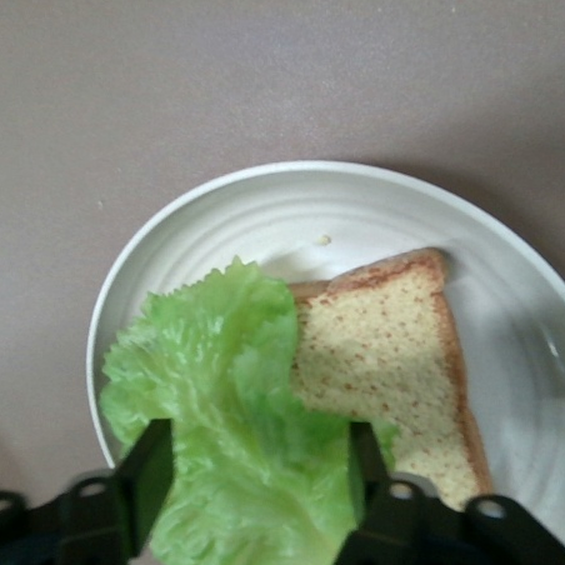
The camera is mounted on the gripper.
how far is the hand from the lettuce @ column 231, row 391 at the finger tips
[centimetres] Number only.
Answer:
2.1
